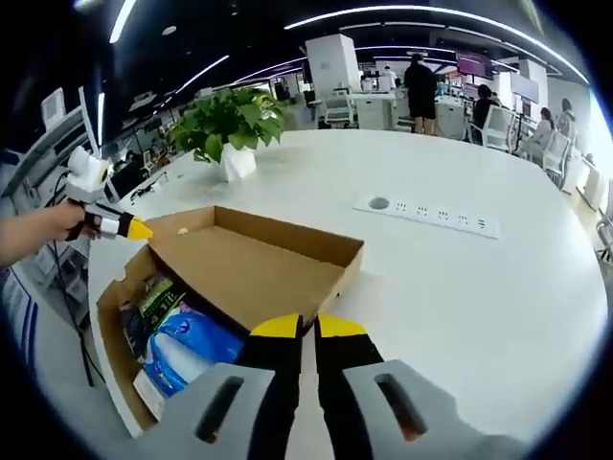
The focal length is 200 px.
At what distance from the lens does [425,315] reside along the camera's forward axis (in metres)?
0.189

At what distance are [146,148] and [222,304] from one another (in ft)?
21.883

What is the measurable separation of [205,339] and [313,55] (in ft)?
19.580

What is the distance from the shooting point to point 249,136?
20.01 inches

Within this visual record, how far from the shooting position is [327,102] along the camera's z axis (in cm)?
281.0

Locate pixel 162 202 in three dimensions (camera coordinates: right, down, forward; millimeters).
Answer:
(-574, -94, 650)

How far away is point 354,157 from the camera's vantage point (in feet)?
1.891

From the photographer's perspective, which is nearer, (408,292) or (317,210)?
(408,292)

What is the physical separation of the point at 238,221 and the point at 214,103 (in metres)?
0.338

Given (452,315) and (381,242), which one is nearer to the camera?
(452,315)

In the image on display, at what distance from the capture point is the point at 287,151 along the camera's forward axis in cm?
74.0

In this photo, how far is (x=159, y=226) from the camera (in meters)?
0.277

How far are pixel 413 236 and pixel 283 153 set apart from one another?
586 millimetres

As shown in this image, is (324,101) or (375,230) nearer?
(375,230)

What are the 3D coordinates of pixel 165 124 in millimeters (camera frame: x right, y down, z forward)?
(-4370, -3159, 4496)

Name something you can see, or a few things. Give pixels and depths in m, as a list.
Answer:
- lid [249, 264]: 0.253 m
- packet [158, 297]: 0.208 m
- white power strip [436, 216]: 0.313 m
- blue pack [196, 350]: 0.129 m

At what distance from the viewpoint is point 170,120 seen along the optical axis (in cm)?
456.3

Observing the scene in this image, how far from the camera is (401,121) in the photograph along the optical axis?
2356 mm
